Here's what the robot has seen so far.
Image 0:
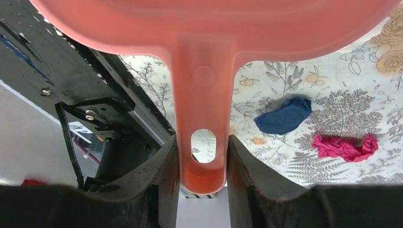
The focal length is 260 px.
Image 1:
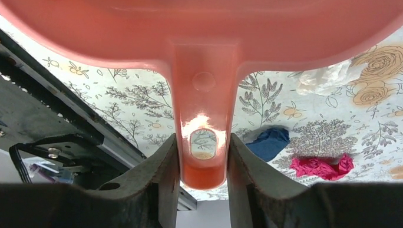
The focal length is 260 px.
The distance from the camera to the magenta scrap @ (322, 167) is 13.0 inches.
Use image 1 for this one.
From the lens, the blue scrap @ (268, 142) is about 10.0 inches away.
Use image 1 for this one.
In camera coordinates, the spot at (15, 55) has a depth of 7.1 inches.
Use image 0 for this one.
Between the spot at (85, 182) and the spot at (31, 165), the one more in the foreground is the spot at (85, 182).
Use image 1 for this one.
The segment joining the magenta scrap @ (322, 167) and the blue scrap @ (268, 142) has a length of 4.8 inches.
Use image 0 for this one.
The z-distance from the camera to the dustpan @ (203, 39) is 4.0 inches.
